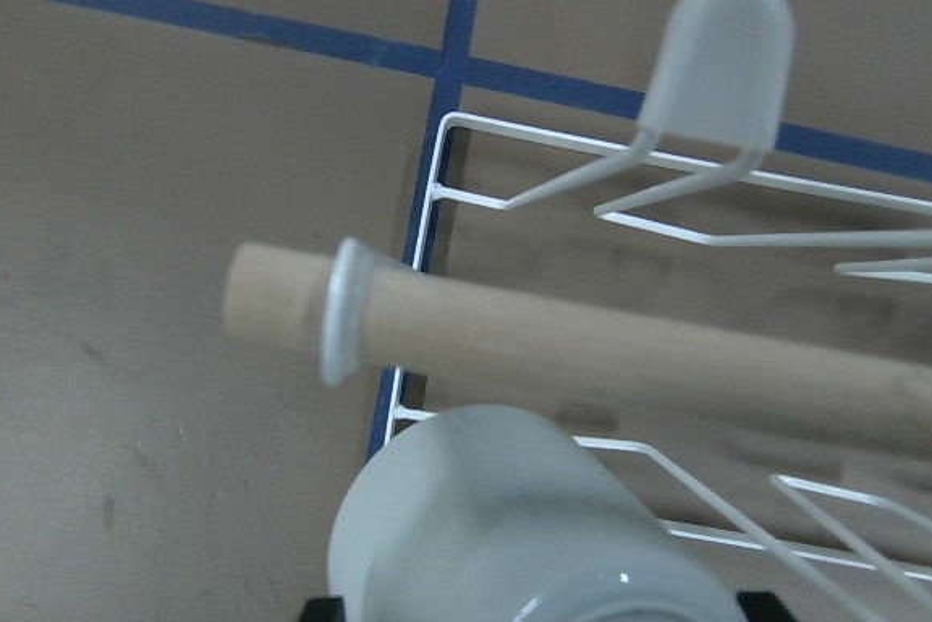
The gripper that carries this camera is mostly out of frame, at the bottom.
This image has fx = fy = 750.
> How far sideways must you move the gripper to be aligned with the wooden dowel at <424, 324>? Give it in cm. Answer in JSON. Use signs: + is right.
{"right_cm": -1.9}
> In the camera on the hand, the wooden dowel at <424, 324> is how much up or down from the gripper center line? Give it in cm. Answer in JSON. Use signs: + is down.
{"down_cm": -6.7}
